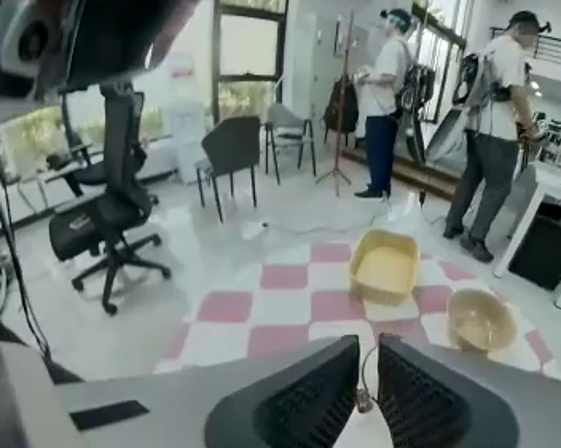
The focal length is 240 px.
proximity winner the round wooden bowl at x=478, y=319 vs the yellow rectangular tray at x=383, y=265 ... round wooden bowl
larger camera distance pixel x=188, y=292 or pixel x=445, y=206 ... pixel x=445, y=206
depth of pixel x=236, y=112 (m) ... 3.1
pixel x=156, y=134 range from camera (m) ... 2.7
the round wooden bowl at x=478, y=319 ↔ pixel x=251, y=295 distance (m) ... 0.4
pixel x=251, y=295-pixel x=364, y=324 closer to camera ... pixel x=364, y=324
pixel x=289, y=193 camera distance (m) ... 2.4
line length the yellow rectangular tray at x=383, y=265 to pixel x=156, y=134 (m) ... 3.0
